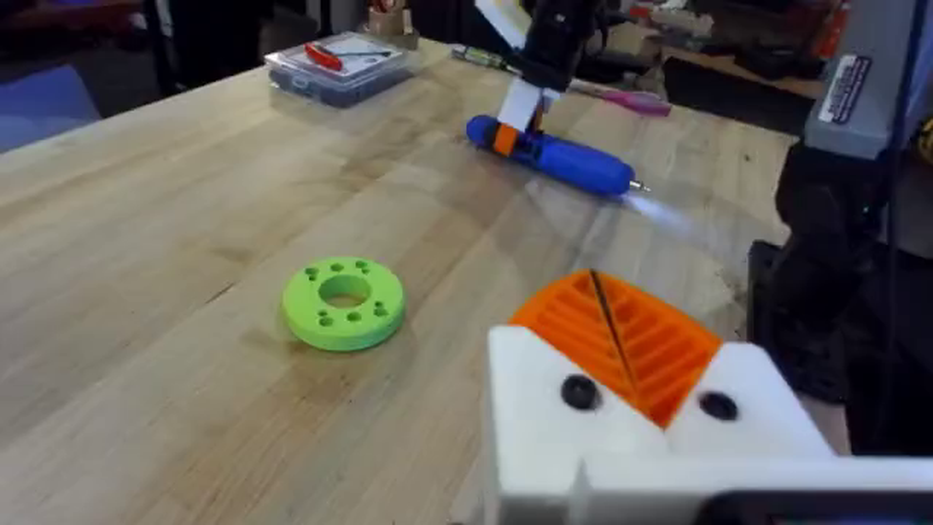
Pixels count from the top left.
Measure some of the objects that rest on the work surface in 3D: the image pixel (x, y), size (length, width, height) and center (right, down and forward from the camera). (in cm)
1. green round disc: [340, 304]; [8.4, 8.2, 2.1]; [-9.1, 3.2, 39.4] cm

